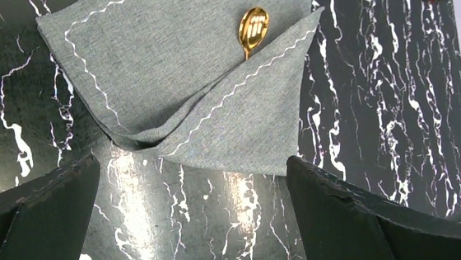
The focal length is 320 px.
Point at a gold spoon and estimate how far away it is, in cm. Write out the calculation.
Pixel: (251, 34)
Edge pixels: (243, 47), (262, 9)
Span in the image = √((262 − 243)² + (47 − 9)²) = 42 px
Actual span ≈ 5.4 cm
Distance from the camera = focal length × actual span ÷ span in the image = 320 × 5.4 ÷ 42 = 41.1 cm
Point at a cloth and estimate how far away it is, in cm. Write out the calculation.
Pixel: (149, 50)
Edge pixels: (47, 44), (308, 47)
Span in the image = √((308 − 47)² + (47 − 44)²) = 261 px
Actual span ≈ 32.8 cm
Distance from the camera = focal length × actual span ÷ span in the image = 320 × 32.8 ÷ 261 = 40.2 cm
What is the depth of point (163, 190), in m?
0.376
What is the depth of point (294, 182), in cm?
14.0
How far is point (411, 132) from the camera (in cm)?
57.9
